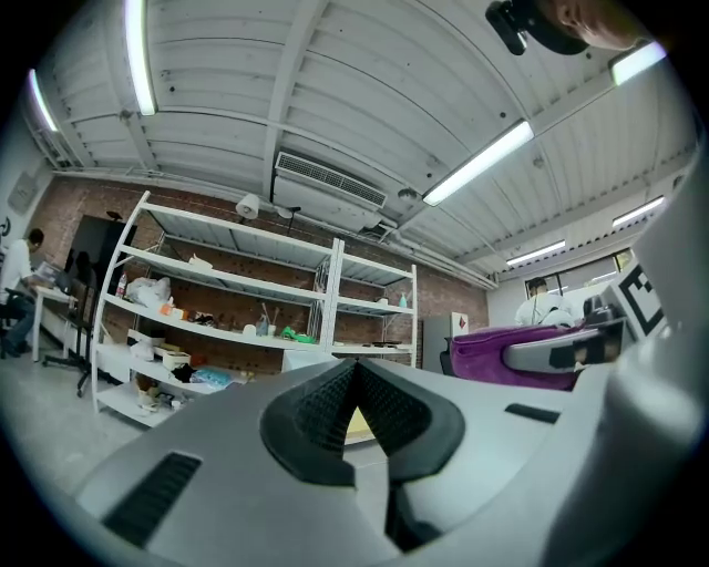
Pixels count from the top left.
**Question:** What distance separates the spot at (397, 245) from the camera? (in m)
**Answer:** About 2.527 m

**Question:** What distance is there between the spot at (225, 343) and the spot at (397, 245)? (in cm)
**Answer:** About 259.5 cm

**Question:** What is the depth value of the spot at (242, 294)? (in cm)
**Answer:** About 163.3 cm

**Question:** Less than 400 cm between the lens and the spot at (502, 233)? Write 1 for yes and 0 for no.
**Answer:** 1

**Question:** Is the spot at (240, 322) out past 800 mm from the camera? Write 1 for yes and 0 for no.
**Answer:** 1

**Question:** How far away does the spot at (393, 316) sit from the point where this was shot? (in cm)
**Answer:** About 238.8 cm

